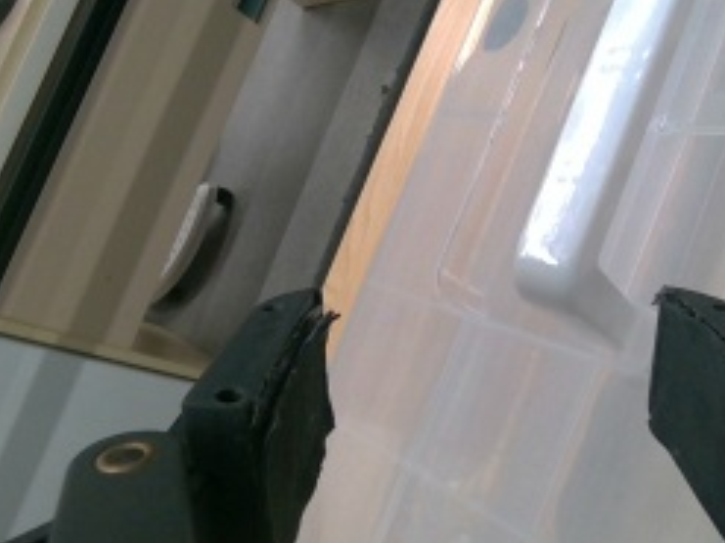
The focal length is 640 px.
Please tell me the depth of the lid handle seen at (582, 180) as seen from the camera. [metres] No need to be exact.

Roughly 0.1m from the viewpoint.

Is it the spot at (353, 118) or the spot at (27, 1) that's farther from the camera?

That's the spot at (353, 118).

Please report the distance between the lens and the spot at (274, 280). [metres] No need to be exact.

Its depth is about 1.7m.

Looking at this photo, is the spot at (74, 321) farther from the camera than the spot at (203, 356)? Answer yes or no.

no

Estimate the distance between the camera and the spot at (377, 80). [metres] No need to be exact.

Depth: 1.7m.

